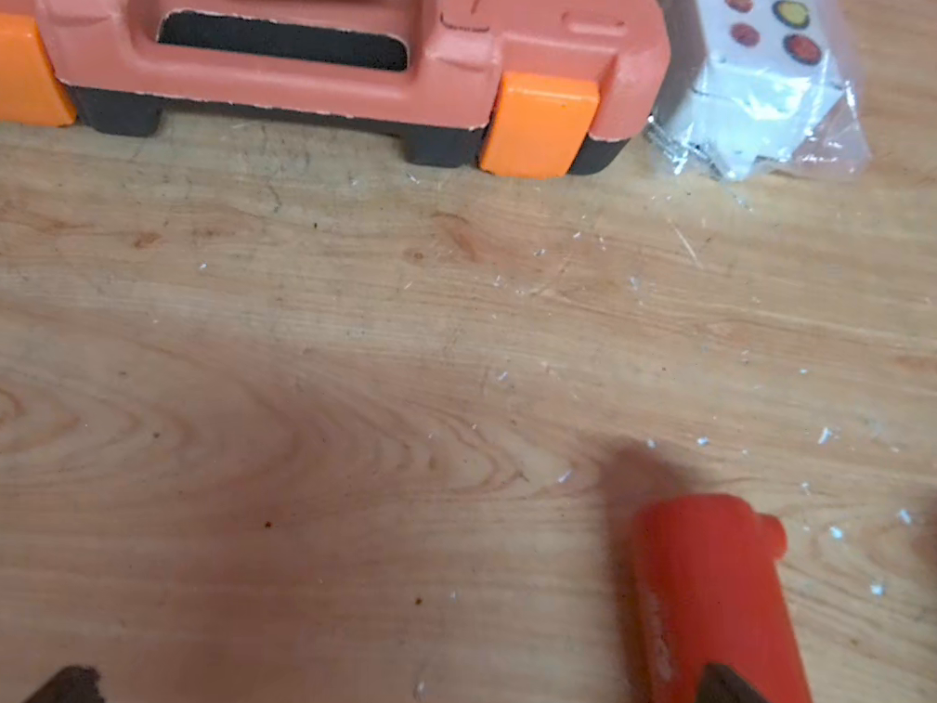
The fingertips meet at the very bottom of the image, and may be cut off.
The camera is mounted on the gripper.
From the wrist camera, does the red flashlight located at 710,593 show up left or right of the gripper?
Easy: right.

Tell me the horizontal and vertical moves to align the end effector with the bagged white button box located at 754,54. (in centimetres)
It needs 14 centimeters to the right and 7 centimeters up.

Estimate depth: the red flashlight located at 710,593. (in centimetres)
Roughly 16 centimeters.

